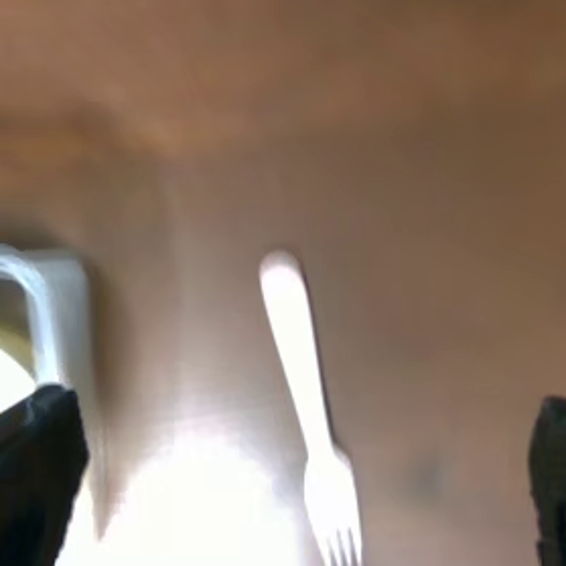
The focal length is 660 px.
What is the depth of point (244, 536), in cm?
35.3
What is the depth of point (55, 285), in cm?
34.4
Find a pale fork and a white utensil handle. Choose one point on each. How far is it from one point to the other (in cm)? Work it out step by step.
Pale fork: pixel (329, 471), depth ~ 35.1 cm
White utensil handle: pixel (285, 289), depth ~ 34.9 cm
Gap across the image ~ 10.1 cm
Depth gap = 35.1 - 34.9 = 0.2 cm
Distance = sqrt(gap across the image**2 + depth gap**2) = sqrt(10.1**2 + 0.2**2) = 10.1 cm
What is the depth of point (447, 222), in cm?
35.0
